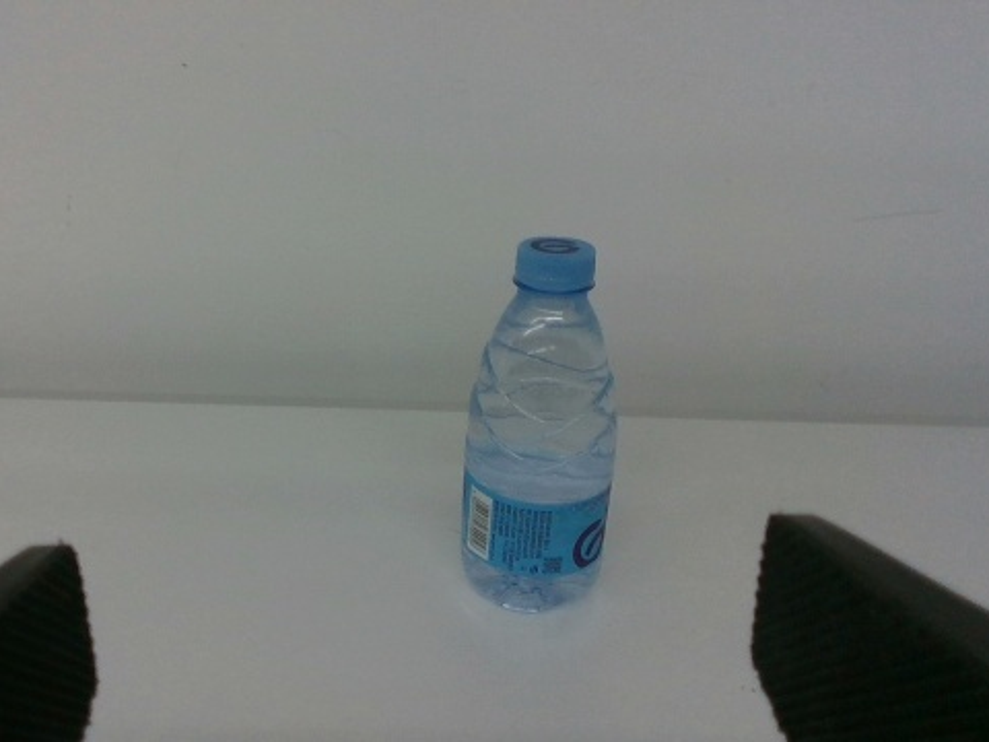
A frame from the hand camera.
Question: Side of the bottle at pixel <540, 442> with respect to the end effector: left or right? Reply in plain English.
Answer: Relative to the gripper, the bottle at pixel <540, 442> is on the right.

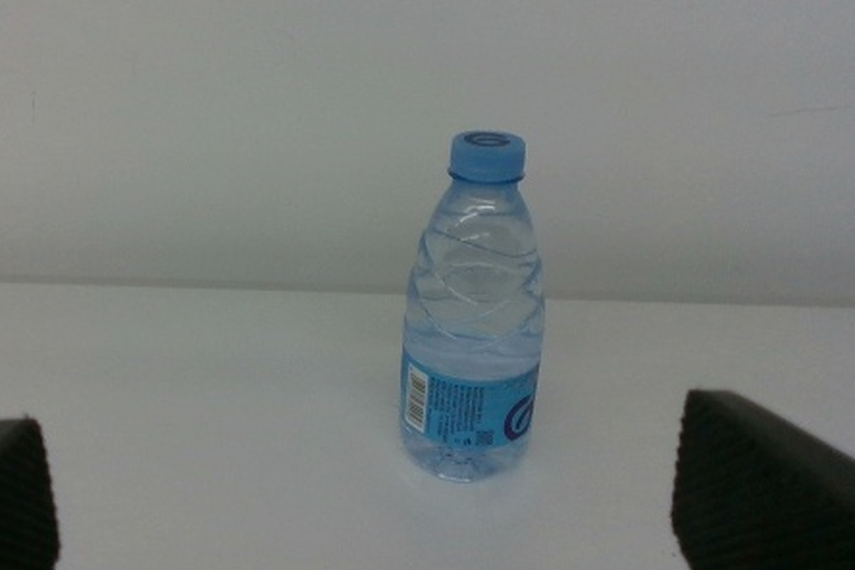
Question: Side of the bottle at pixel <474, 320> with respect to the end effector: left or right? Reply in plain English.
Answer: Relative to the gripper, the bottle at pixel <474, 320> is on the right.

